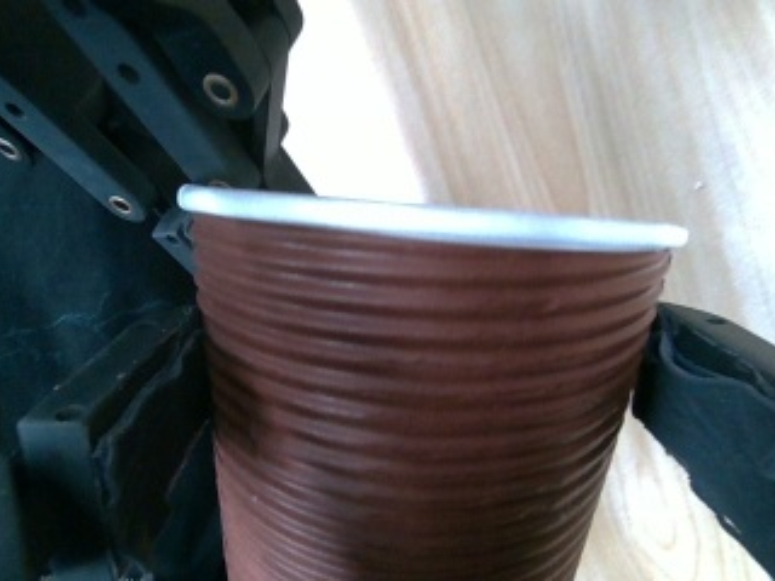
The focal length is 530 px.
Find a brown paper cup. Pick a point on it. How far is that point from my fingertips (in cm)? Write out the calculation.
Where the fingertips would meet: pixel (416, 320), depth ≈ 11.2 cm
Brown paper cup: pixel (427, 332), depth ≈ 6.1 cm
Forward = object depth - fingertip depth = 6.1 - 11.2 = -5.1 cm
Right of the fingertips ≈ -0.3 cm
Down from the fingertips ≈ -0.2 cm
Straight-line distance = √(forward² + right² + down²) = √((-5.1)² + (-0.3)² + (-0.2)²) = 5.1 cm
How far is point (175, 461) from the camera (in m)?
0.075
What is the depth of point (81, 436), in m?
0.059
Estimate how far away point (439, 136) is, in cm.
19.8
